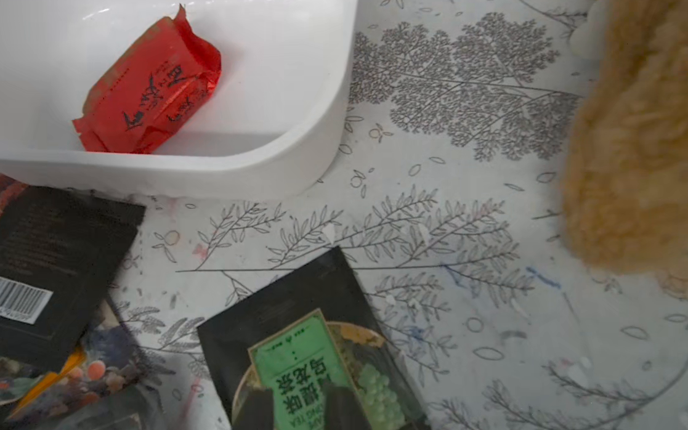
Measured from the camera, the surface at column 510, row 106 is 22 centimetres away.
Looking through the camera, the green-labelled tea bag @ column 308, row 355 is about 19 centimetres away.
The surface at column 364, row 153 appears at a camera distance of 22 centimetres.
The surface at column 74, row 409 sits 17 centimetres from the camera.
The camera is separated from the surface at column 640, row 411 by 17 centimetres.
Comparing the surface at column 538, row 47 with the surface at column 84, row 391, the object at greater depth is the surface at column 538, row 47.
